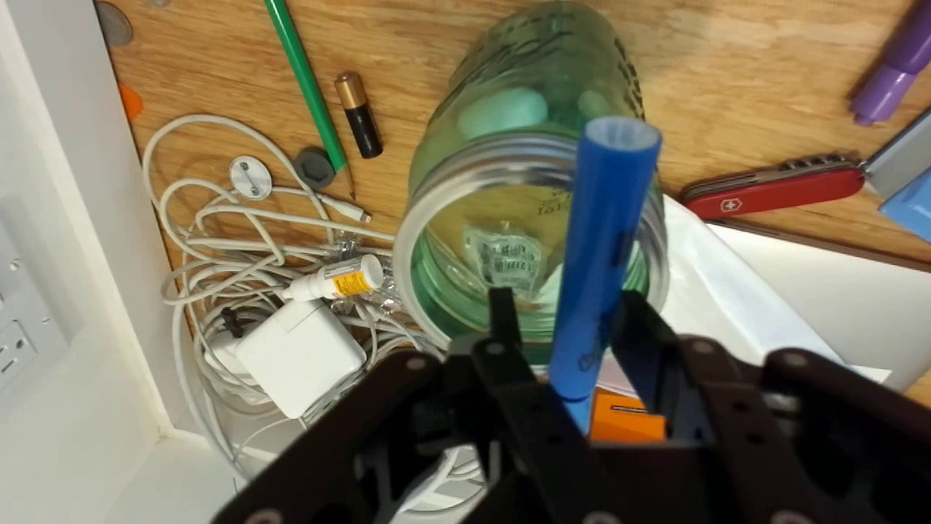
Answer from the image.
> Does nudging the jar toward the right edge of the picture mean closing in on the charger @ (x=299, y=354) sideways?
no
> Treating the picture as a map oriented with south at the top, which is further south: the jar or the charger?
the jar
> In image coordinates where y increases downward, which object has the smaller y value: the jar or the charger?
the jar
> One person says the charger is left of the jar in the camera view; another says right. Which word did the mistaken person use: left or right?
right
> If a fog effect that thickens with distance were added to this image, which of the charger or the jar would look more washed out?
the charger
